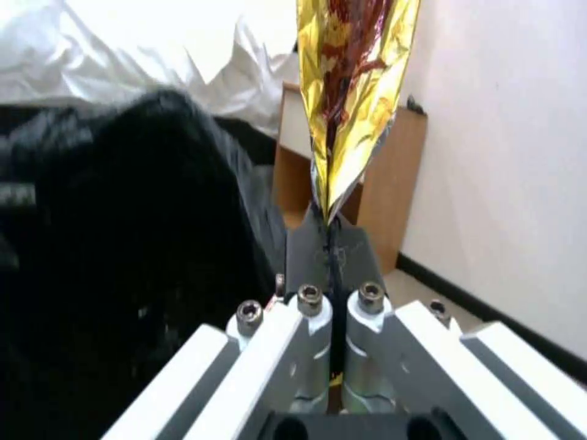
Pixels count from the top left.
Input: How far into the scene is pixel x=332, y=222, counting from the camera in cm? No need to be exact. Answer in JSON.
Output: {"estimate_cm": 12}
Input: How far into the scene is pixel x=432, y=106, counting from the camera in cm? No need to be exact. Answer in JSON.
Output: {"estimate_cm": 101}
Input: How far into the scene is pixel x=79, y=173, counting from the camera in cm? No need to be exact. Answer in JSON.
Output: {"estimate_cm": 27}
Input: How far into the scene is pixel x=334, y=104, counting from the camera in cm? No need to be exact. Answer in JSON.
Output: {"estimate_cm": 11}
